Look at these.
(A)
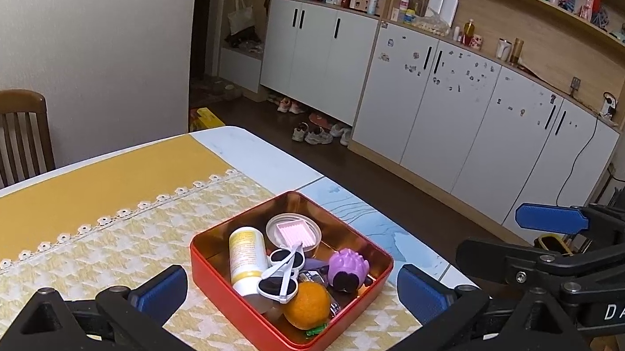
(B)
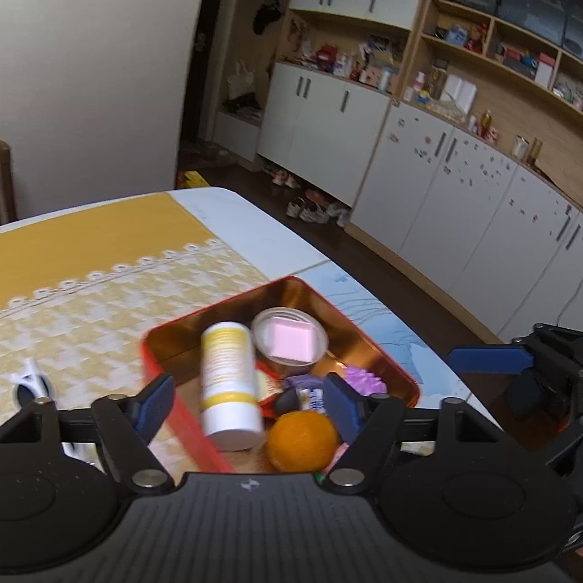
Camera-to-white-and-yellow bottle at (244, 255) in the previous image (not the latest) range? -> Maybe 37.3 cm.
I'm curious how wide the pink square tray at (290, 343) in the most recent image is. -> My estimate is 4.3 cm.
